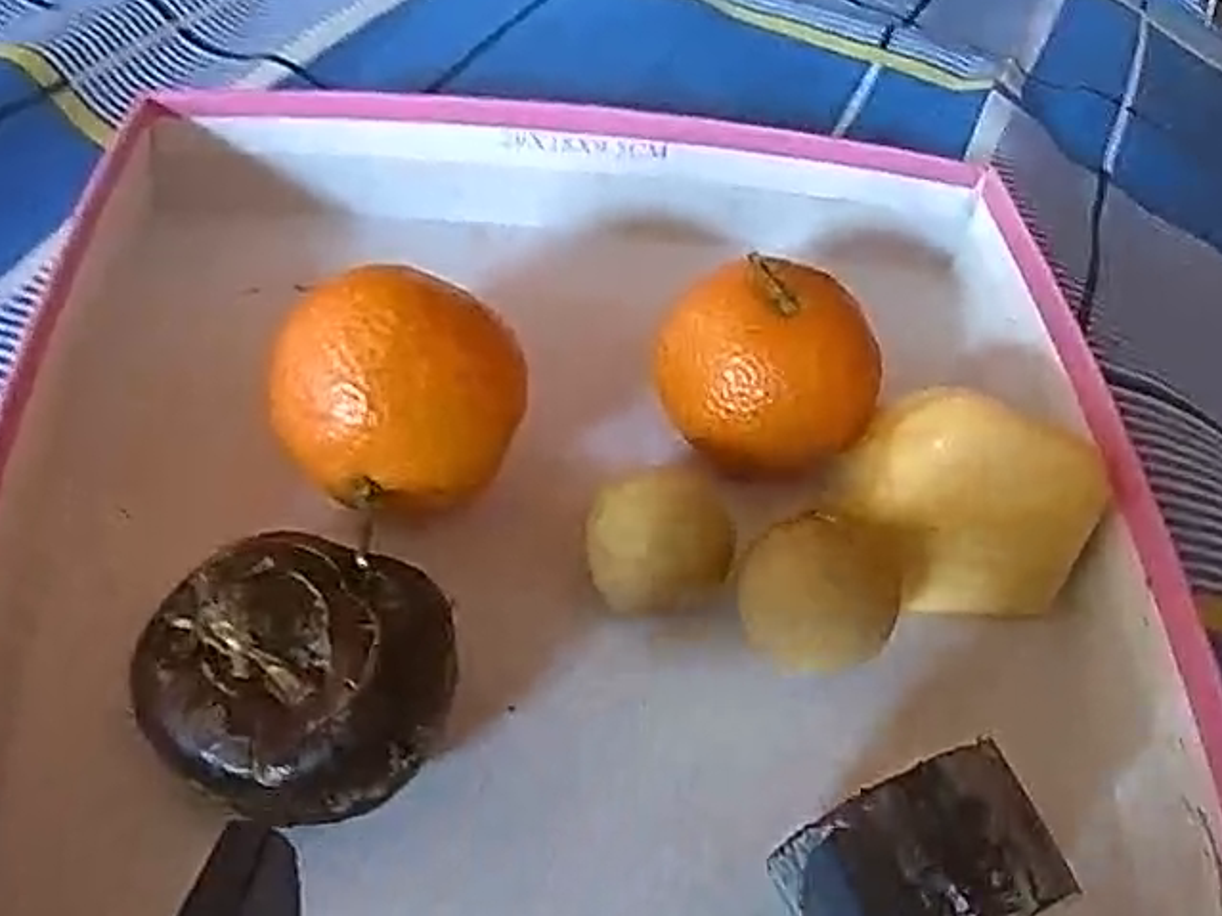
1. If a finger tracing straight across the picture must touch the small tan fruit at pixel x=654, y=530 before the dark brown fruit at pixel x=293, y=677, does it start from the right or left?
right
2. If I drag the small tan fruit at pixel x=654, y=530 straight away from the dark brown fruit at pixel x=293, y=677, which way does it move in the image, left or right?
right
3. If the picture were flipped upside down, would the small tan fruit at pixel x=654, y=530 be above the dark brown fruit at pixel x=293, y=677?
no
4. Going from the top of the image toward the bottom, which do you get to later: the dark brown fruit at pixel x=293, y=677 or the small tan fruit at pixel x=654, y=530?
the dark brown fruit
